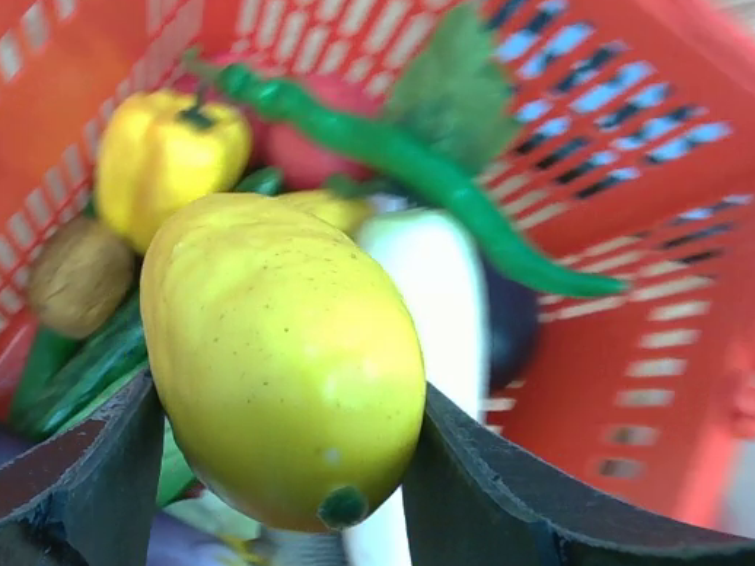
**Question:** Compared with the yellow pepper, is the green chilli on the right or the left in the picture?
**Answer:** right

**Question:** From the green chilli, which vertical direction in the image leads to the yellow oval toy fruit at 280,349? Say up or down.
**Answer:** down

**Question:** Horizontally in the photo, is the path from the yellow oval toy fruit at 280,349 to the yellow pepper to the right or to the left?
**Answer:** left

**Question:** Fingers open to 0.03 m. Is the yellow oval toy fruit at 280,349 too wide for them? Yes or no?
**Answer:** yes

**Question:** Does the yellow pepper lie closer to the camera than the yellow oval toy fruit at 280,349, or farther from it?
**Answer:** farther

**Question:** In the picture, does the path from the yellow oval toy fruit at 280,349 to the yellow pepper go down or up?
**Answer:** up

